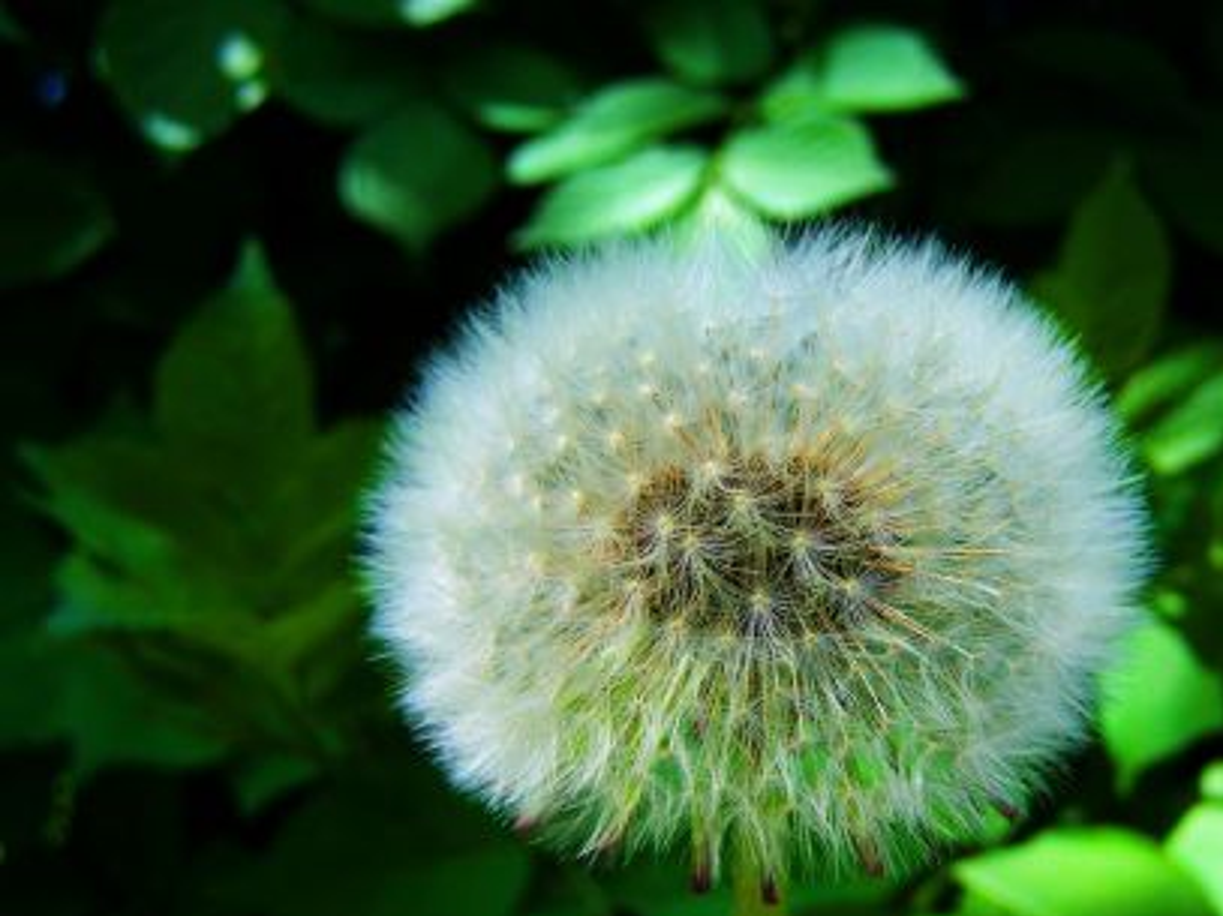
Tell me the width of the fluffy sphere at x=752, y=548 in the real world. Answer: 5.5cm
